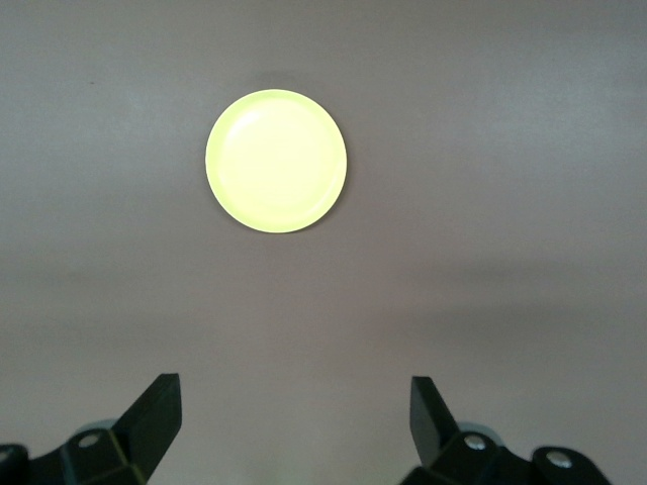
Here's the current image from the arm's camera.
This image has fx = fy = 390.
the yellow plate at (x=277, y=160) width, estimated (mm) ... 186
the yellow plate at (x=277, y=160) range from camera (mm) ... 520
